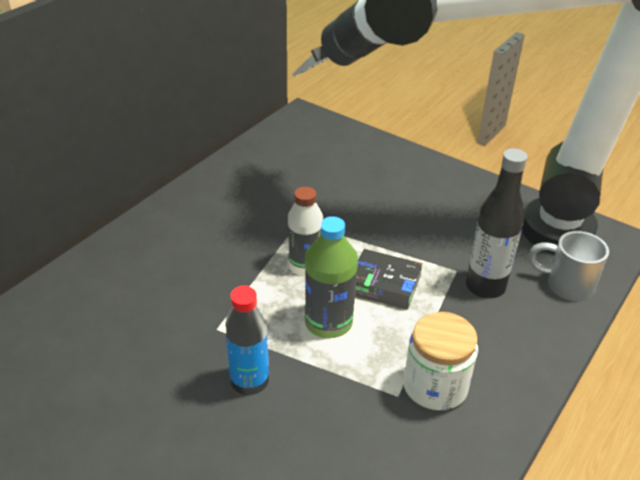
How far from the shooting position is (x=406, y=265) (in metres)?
1.095

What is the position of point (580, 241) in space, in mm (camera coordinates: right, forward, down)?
(383, 1096, 2)

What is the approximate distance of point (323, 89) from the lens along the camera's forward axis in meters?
3.155

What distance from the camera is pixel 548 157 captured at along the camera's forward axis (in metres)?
1.158

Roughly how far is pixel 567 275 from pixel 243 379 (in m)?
0.485

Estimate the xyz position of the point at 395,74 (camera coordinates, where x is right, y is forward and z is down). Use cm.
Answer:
(33.1, 326.7, -72.6)

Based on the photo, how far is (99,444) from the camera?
887 mm

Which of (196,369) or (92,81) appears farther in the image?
(92,81)

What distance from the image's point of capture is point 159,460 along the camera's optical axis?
0.873 m

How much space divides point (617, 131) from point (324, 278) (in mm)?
466

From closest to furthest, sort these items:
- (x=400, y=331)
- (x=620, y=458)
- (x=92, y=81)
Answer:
(x=400, y=331) → (x=92, y=81) → (x=620, y=458)

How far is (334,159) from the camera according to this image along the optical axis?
1.350 m

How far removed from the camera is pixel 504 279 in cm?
106.8

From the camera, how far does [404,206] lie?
1249mm

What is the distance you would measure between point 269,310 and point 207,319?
8.8cm

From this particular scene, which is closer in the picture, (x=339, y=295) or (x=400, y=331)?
(x=339, y=295)

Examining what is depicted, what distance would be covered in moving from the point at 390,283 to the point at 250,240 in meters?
0.245
